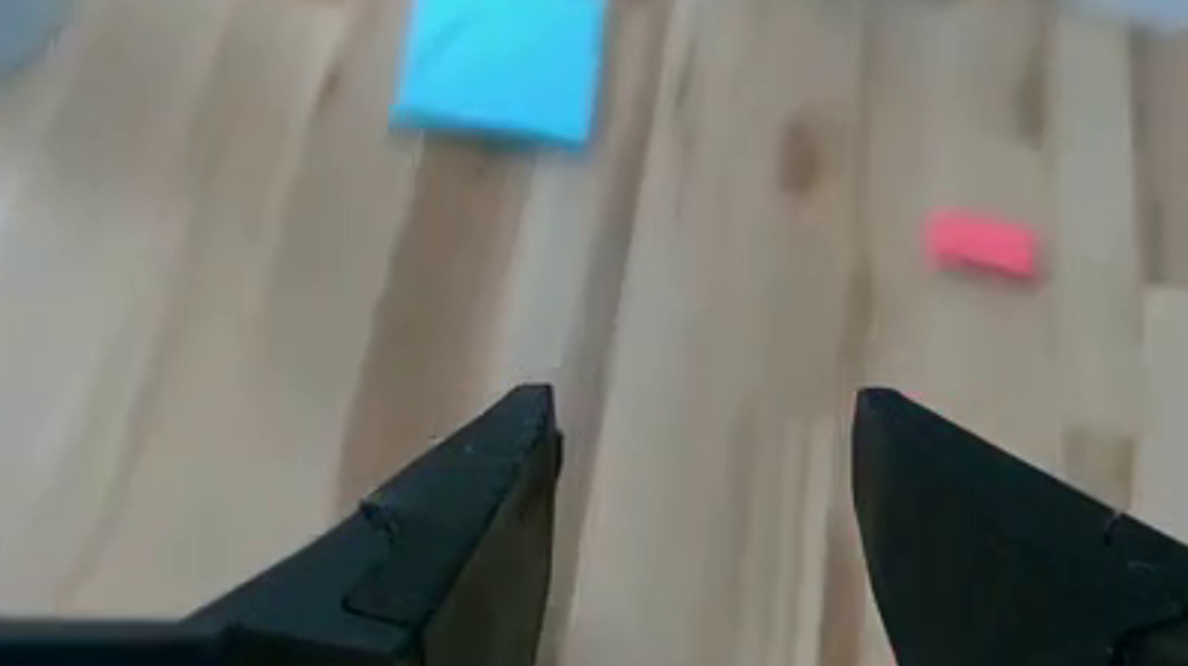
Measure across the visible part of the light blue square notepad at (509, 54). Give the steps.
True size: about 7.9 cm
Edge pixels: (410, 39), (601, 68)
Size in the image = sqrt((601 - 410)^2 + (68 - 39)^2) = 193 px
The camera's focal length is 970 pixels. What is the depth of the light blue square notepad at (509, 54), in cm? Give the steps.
Depth = focal length * true size / size in the image = 970 * 7.9 / 193 = 39.7 cm
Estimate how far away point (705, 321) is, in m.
0.382
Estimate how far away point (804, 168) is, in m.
0.415
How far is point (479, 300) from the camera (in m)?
0.368
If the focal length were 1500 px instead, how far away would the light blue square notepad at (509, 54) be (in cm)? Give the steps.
Depth = focal length * true size / size in the image = 1500 * 7.9 / 193 = 61.4 cm
